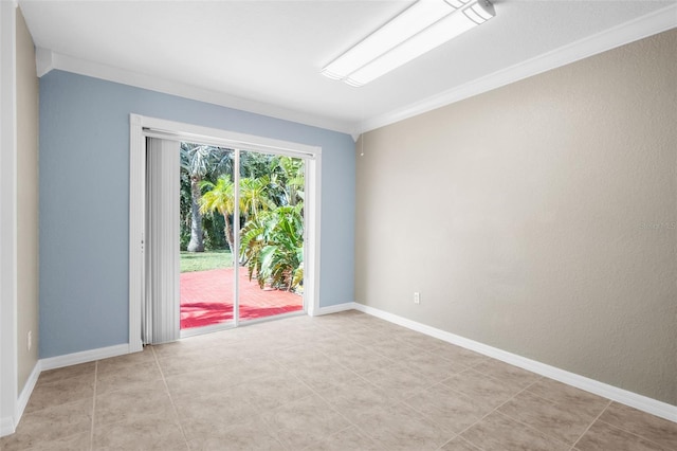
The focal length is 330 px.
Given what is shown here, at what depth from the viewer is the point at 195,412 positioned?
2.12 m

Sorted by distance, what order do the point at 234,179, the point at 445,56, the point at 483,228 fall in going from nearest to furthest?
the point at 445,56
the point at 483,228
the point at 234,179

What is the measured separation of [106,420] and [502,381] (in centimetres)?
279

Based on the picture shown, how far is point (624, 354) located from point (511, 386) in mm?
789

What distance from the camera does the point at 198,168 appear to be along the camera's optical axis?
3688 millimetres

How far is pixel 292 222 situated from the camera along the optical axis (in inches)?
199

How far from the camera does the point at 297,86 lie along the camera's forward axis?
329 centimetres

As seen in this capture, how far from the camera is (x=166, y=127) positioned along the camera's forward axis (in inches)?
126

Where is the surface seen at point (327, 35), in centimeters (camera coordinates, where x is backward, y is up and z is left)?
(-238, 139, 8)

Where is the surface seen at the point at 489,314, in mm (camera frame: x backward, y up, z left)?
(-3090, -848, -1431)

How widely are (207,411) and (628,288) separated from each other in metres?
2.99

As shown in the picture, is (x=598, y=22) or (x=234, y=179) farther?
(x=234, y=179)

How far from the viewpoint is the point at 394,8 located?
6.84ft

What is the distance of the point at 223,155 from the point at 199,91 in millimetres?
718

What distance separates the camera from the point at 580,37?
7.88ft

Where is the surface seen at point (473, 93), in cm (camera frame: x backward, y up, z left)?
(-320, 130, -133)

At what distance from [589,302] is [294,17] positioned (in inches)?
116

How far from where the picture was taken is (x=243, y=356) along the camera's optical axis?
9.86 ft

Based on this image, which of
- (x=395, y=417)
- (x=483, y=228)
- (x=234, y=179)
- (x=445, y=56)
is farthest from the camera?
(x=234, y=179)

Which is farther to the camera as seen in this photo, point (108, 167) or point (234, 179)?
point (234, 179)

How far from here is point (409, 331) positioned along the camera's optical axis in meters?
3.71

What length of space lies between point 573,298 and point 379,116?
2910 millimetres
